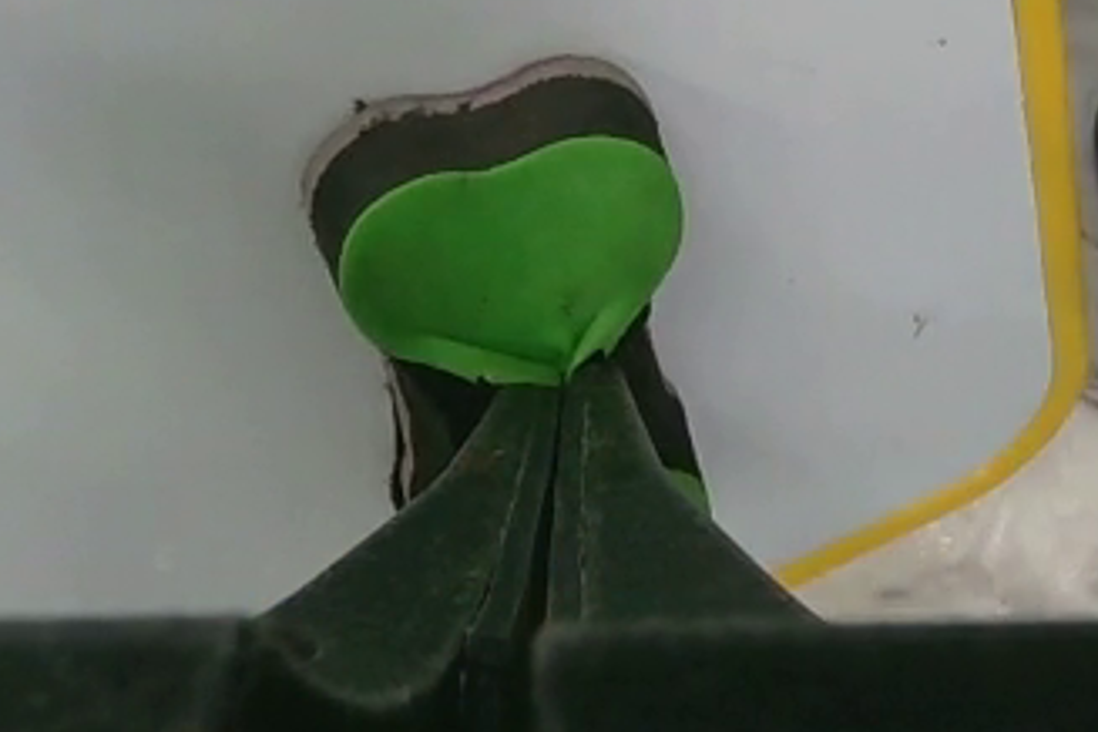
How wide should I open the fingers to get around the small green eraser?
about 23 mm
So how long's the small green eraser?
about 35 mm
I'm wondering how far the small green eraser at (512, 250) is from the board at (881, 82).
about 47 mm
